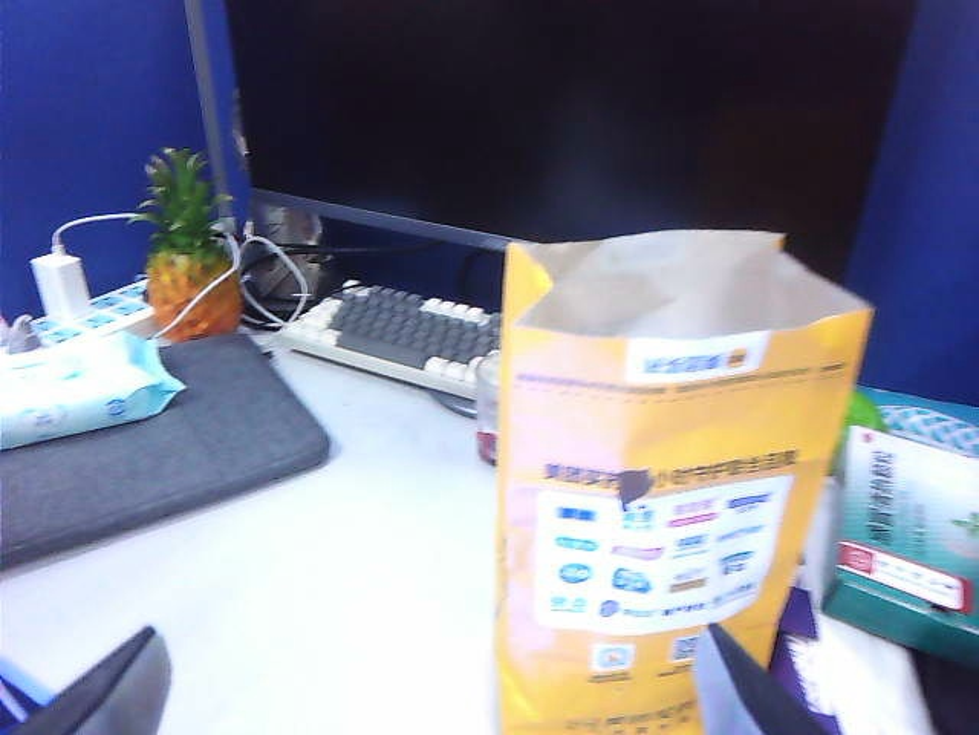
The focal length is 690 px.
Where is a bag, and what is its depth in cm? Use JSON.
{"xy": [673, 507], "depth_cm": 31.2}
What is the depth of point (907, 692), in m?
0.398
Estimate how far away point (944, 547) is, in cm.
41.9
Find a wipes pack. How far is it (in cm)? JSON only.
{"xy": [77, 391], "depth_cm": 62.5}
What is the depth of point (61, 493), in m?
0.560
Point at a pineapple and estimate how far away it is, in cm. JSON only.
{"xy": [191, 253], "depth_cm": 78.6}
